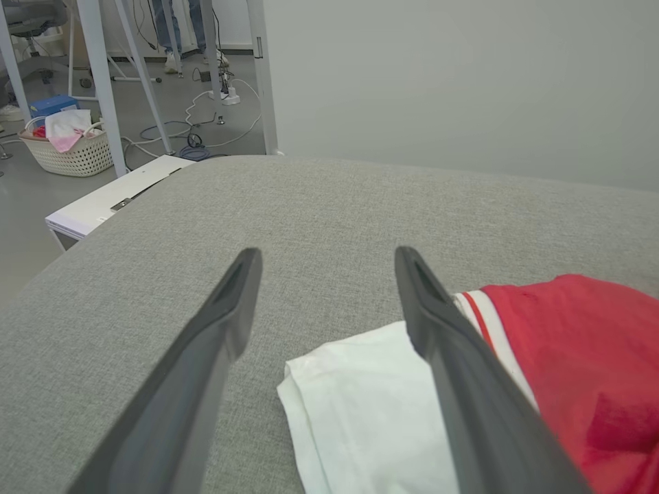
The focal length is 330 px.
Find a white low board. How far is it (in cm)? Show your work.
Pixel: (108, 200)
Edge pixels: (54, 234), (177, 157)
Span in the image = sqrt((177 - 54)**2 + (234 - 157)**2) = 145 px
Actual span ~ 33.7 cm
Distance = focal length * actual span / span in the image = 330 * 33.7 / 145 = 76.7 cm
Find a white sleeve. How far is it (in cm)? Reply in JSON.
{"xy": [355, 405], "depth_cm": 16.7}
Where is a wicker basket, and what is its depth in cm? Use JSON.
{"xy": [78, 161], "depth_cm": 114.4}
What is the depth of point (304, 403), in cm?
16.6
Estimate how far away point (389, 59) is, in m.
0.543
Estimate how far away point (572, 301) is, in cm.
18.4
